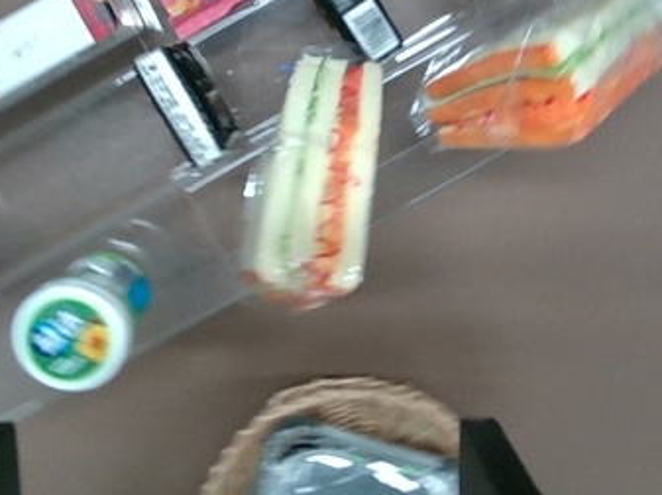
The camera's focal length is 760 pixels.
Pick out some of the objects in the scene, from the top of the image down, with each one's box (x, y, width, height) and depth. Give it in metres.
- black snack package: [134, 43, 104, 124], 0.449 m
- wrapped sandwich: [244, 53, 137, 255], 0.374 m

